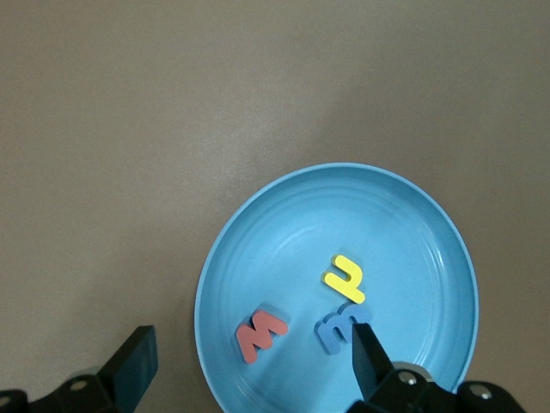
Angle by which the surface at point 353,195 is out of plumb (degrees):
68°
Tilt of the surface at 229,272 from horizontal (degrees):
25°
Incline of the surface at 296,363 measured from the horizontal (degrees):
2°
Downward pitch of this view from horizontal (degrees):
80°
